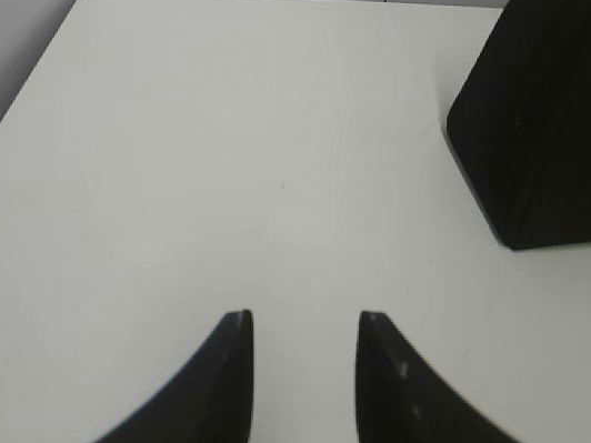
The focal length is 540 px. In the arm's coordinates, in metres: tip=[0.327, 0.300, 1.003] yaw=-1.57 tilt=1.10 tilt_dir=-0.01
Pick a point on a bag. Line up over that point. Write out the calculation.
Bag: pixel (560, 124)
Spot straight below the gripper: below the picture
Error right in the picture: about 0.177 m
Error up in the picture: about 0.236 m
Picture right, in the arm's axes = (cos(yaw), sin(yaw)) = (cos(-1.57), sin(-1.57)) = (0.001, -1.000)
Picture up, in the arm's axes = (-sin(yaw), cos(yaw)) = (1.000, 0.001)
Move = error right * picture right + error up * picture up = 0.177 * (0.001, -1.000) + 0.236 * (1.000, 0.001) = (0.236, -0.177) m
Target = tip + move = (0.327, 0.300) + (0.236, -0.177) = (0.563, 0.123) m
Distance to move = sqrt(0.236^2 + (-0.177)^2) = 0.295 m
Lined up to begin with (within 0.02 m)? 0.295 >= 0.02, so no
